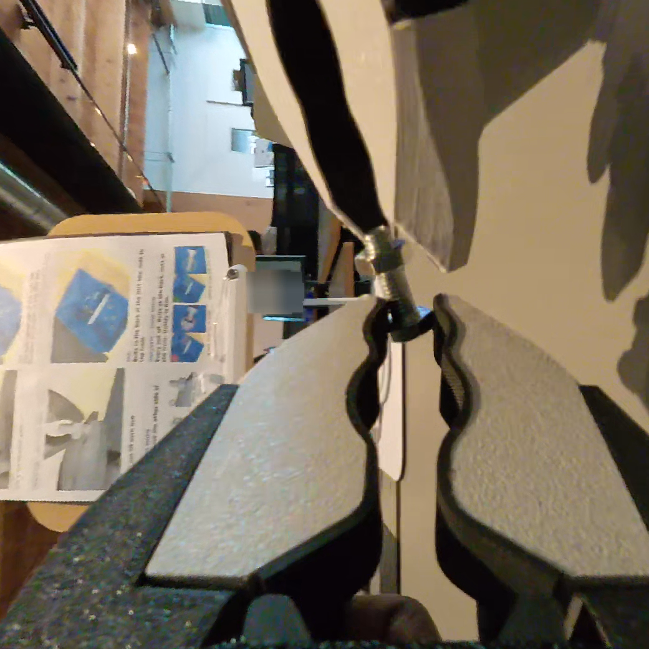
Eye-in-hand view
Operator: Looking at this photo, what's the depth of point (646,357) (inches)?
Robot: about 5.2 inches
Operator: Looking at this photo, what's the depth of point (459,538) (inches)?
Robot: about 2.6 inches
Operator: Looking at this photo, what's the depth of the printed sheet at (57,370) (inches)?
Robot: about 23.5 inches
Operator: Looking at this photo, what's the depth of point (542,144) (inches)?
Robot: about 7.9 inches
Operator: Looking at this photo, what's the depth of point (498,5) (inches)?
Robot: about 3.6 inches
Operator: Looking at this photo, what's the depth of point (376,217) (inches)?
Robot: about 5.7 inches
